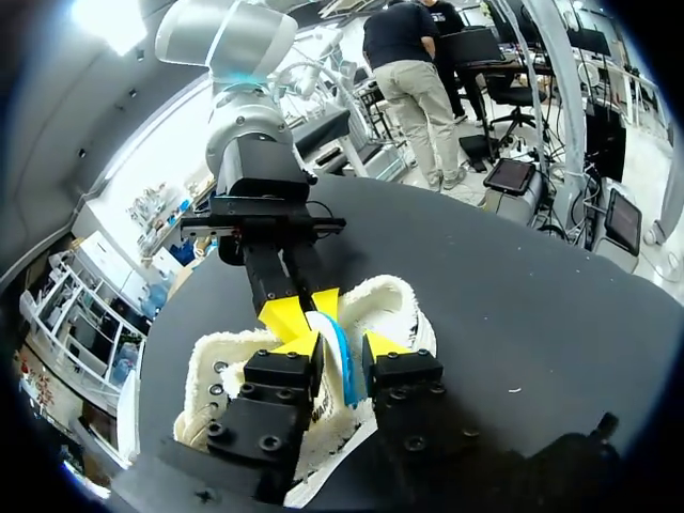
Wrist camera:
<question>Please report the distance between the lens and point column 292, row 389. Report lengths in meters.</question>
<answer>That's 0.069 meters.</answer>
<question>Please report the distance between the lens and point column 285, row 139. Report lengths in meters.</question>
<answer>That's 0.194 meters.</answer>
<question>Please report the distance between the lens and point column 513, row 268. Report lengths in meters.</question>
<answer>That's 0.143 meters.</answer>
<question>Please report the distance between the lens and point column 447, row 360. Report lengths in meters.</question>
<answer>That's 0.128 meters.</answer>
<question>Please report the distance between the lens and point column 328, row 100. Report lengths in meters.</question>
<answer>That's 1.605 meters.</answer>
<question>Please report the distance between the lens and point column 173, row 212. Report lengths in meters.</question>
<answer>That's 3.416 meters.</answer>
